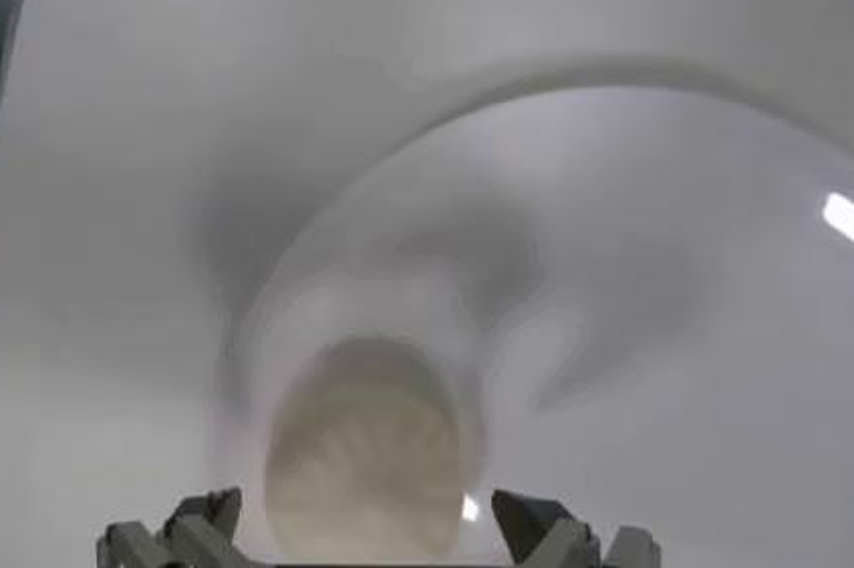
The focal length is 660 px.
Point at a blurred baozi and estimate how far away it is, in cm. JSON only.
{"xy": [365, 438], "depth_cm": 27.0}
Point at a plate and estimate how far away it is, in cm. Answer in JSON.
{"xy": [695, 335], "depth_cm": 27.2}
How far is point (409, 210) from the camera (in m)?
0.261
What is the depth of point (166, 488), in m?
0.290
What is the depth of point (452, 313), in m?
0.275
